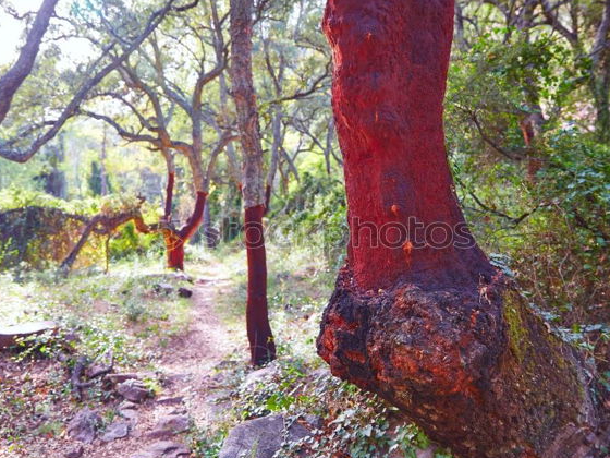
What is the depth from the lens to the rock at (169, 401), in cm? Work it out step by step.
Edges: (156, 401), (182, 400)
Physical span parallel to the image plane ≈ 33.2 cm
Apparent span = √((182 - 156)² + (401 - 400)²) = 26 px
Focal length ≈ 430 px
Depth = focal length × physical span / apparent span = 430 × 33.2 / 26 = 549.1 cm
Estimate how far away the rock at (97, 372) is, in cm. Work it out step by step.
Edges: (85, 374), (111, 366)
Physical span parallel to the image plane ≈ 35.3 cm
Apparent span = √((111 - 85)² + (374 - 366)²) = 27 px
Depth = focal length × physical span / apparent span = 430 × 35.3 / 27 = 562.2 cm
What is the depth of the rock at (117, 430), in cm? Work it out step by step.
Edges: (100, 437), (130, 429)
Physical span parallel to the image plane ≈ 33.7 cm
Apparent span = √((130 - 100)² + (437 - 429)²) = 31 px
Depth = focal length × physical span / apparent span = 430 × 33.7 / 31 = 467.5 cm
